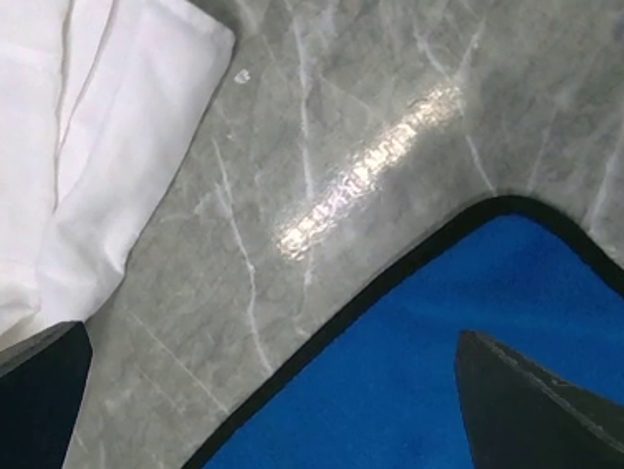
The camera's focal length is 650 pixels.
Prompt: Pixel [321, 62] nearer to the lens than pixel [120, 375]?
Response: yes

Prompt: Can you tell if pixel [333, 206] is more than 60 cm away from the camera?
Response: no

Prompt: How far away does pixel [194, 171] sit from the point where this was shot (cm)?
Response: About 33.2 cm.

